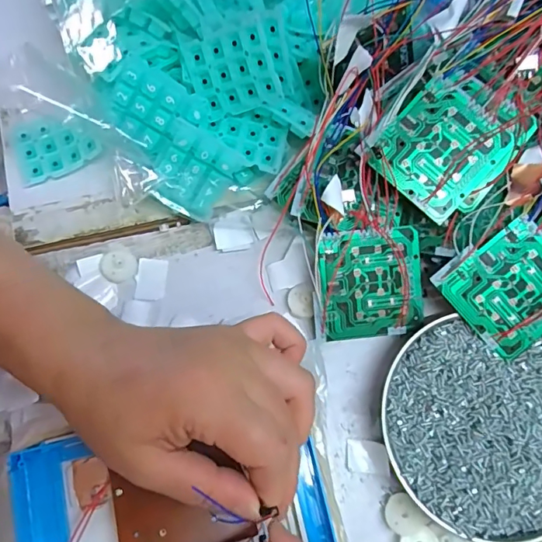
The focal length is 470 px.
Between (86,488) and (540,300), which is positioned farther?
(540,300)

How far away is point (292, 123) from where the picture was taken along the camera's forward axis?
31.4cm

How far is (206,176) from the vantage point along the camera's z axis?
12.46 inches

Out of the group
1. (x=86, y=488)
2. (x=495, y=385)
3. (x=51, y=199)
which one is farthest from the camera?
(x=51, y=199)

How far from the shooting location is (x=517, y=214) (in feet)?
0.994

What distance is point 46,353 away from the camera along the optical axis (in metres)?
0.223

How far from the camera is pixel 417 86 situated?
0.312 m

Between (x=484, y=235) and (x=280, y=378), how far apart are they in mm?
169

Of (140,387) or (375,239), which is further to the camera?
(375,239)

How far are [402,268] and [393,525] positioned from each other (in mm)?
161

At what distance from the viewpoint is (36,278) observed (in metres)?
0.246

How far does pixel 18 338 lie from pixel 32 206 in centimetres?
13.5

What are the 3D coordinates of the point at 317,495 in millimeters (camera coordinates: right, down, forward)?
(26, 126, 268)

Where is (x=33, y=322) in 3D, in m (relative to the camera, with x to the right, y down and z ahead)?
(-0.115, 0.025, 0.230)

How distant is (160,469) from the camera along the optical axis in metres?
0.208

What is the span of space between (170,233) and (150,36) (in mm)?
132

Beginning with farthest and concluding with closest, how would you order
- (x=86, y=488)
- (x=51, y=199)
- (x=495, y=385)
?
(x=51, y=199)
(x=495, y=385)
(x=86, y=488)

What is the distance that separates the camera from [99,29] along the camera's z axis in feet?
0.960

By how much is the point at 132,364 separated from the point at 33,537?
0.432 ft

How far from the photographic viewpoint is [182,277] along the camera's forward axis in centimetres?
33.4

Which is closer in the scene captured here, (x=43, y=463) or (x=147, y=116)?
(x=43, y=463)

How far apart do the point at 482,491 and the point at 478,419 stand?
41 mm

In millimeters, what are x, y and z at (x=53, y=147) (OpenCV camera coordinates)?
(-153, -87, 333)
